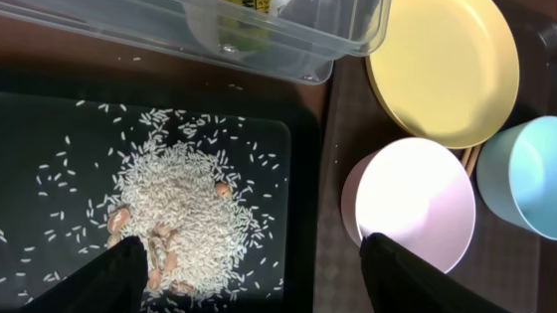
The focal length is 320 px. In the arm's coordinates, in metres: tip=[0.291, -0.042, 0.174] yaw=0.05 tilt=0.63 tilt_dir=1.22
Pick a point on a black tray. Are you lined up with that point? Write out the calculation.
Black tray: pixel (24, 121)
Spot straight below the gripper: (190, 202)
Gap right in the picture ≈ -0.127 m
Gap up in the picture ≈ 0.061 m
Picture right, in the arm's axes = (cos(yaw), sin(yaw)) = (cos(0.05), sin(0.05)) = (0.999, 0.050)
Picture up, in the arm's axes = (-sin(yaw), cos(yaw)) = (-0.050, 0.999)
Move = gap right × picture right + gap up × picture up = -0.127 × (0.999, 0.050) + 0.061 × (-0.050, 0.999) = (-0.130, 0.055) m
New position = tip + move = (0.291, -0.042) + (-0.130, 0.055) = (0.161, 0.013) m
Length of the move = √((-0.130)² + 0.055²) = 0.141 m
Lined up (within 0.02 m)? 0.141 ≥ 0.02, so no
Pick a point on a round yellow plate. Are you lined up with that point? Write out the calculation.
Round yellow plate: pixel (444, 62)
Spot straight below the gripper: (190, 202)
Gap right in the picture ≈ 0.265 m
Gap up in the picture ≈ 0.146 m
Picture right, in the arm's axes = (cos(yaw), sin(yaw)) = (cos(0.05), sin(0.05)) = (0.999, 0.050)
Picture up, in the arm's axes = (-sin(yaw), cos(yaw)) = (-0.050, 0.999)
Move = gap right × picture right + gap up × picture up = 0.265 × (0.999, 0.050) + 0.146 × (-0.050, 0.999) = (0.257, 0.159) m
New position = tip + move = (0.291, -0.042) + (0.257, 0.159) = (0.548, 0.117) m
Length of the move = √(0.257² + 0.159²) = 0.302 m
Lined up (within 0.02 m)? 0.302 ≥ 0.02, so no
